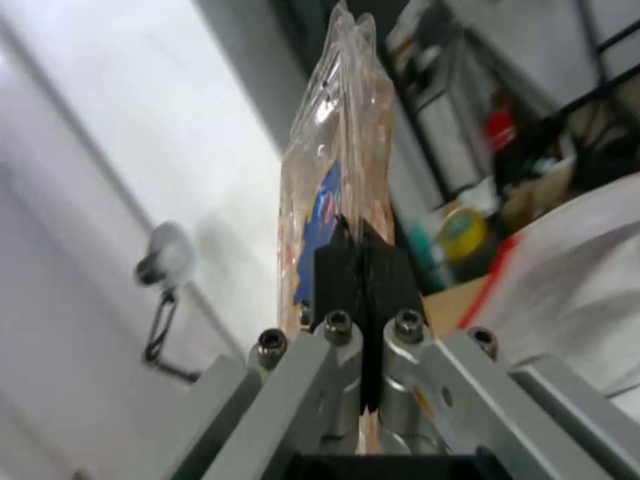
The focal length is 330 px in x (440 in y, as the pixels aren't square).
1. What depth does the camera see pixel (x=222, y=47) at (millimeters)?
689 mm
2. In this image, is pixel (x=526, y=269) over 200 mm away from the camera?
Yes
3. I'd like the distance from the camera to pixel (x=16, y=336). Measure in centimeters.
103.7 cm
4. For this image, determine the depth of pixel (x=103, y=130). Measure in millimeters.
916 mm
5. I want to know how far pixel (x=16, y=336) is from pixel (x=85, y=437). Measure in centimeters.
32.1 cm
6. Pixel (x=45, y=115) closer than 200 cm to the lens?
Yes
